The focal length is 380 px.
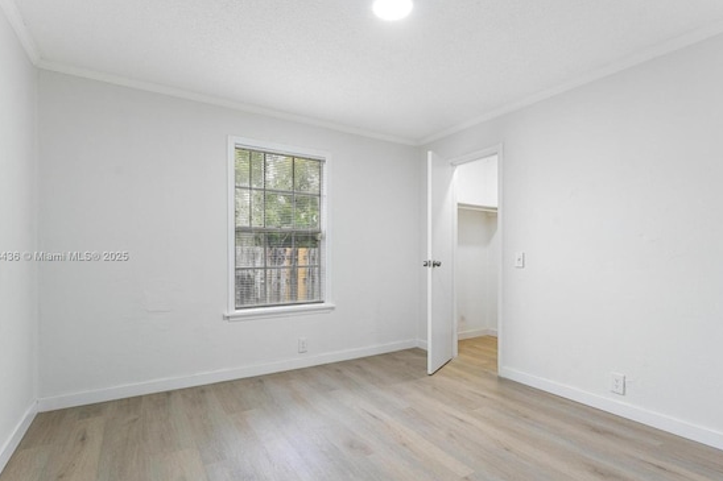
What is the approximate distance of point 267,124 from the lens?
12.1ft

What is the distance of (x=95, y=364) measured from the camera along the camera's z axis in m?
2.93

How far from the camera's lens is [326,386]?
126 inches

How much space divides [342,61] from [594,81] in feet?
6.17

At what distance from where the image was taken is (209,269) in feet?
11.1

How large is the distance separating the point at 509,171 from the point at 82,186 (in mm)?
3464

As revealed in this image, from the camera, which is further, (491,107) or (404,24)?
(491,107)

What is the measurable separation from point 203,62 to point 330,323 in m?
2.54

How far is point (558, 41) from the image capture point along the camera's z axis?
2413mm

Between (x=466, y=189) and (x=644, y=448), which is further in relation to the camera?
(x=466, y=189)

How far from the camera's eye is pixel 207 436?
2359mm

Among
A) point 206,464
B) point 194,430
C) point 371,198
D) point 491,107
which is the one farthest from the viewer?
point 371,198

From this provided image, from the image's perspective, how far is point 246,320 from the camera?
351cm

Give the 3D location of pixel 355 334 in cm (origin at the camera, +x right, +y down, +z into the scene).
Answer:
(-5, 103, 410)

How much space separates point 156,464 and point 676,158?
11.7ft

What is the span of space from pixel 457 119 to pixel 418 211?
1.20 metres

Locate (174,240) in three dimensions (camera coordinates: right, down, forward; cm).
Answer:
(-154, 1, 325)

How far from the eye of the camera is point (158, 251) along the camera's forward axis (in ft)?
10.4

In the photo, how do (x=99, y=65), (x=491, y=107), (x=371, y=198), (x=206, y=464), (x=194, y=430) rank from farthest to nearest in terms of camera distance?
1. (x=371, y=198)
2. (x=491, y=107)
3. (x=99, y=65)
4. (x=194, y=430)
5. (x=206, y=464)

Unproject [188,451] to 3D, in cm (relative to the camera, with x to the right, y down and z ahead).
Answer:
(-99, 122, 219)

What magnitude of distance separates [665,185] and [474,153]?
1.75 meters

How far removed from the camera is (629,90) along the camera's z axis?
8.47ft

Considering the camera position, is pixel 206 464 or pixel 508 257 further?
pixel 508 257
